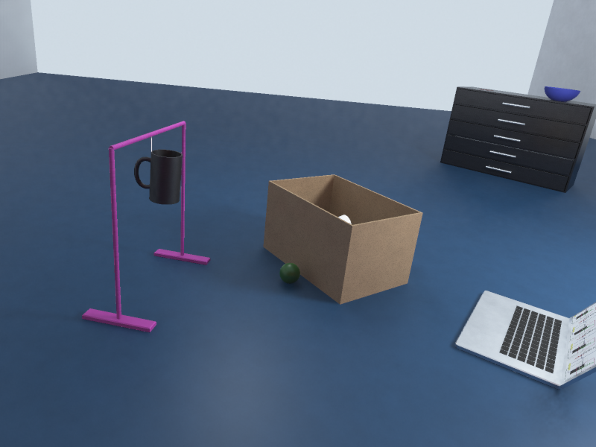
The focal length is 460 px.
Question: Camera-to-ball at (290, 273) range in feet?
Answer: 4.0 feet

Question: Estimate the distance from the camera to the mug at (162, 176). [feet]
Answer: 3.4 feet

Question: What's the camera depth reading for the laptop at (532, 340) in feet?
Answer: 3.6 feet

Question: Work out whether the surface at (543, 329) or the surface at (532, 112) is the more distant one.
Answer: the surface at (532, 112)

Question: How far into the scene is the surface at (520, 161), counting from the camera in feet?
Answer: 8.6 feet

